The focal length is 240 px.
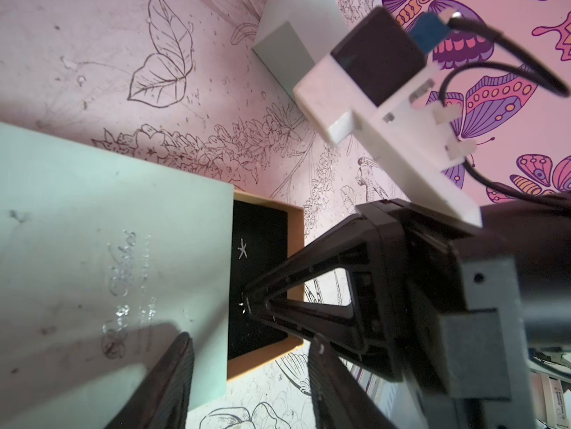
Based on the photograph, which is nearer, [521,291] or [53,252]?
[53,252]

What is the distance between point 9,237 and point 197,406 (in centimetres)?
8.8

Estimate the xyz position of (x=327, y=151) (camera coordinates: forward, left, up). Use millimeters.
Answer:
(284, -45, 67)

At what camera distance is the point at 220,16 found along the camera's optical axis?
168 mm

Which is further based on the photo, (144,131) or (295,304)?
(295,304)

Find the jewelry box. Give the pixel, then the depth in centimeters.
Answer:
(74, 268), 6.6 centimeters

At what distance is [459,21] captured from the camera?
0.107 metres

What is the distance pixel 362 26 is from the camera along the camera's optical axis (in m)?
0.103

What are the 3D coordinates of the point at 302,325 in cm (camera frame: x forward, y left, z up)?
(13.4, -0.8, -5.6)

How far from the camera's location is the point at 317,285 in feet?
0.805

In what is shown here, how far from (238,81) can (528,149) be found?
0.631 meters

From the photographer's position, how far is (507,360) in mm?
81

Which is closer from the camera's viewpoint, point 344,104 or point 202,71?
point 344,104

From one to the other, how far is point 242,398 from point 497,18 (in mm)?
694

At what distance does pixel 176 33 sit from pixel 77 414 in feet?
0.577

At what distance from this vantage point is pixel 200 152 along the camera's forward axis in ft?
0.478

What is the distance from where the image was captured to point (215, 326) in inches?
4.17

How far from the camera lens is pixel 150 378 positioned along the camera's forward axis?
0.220 feet
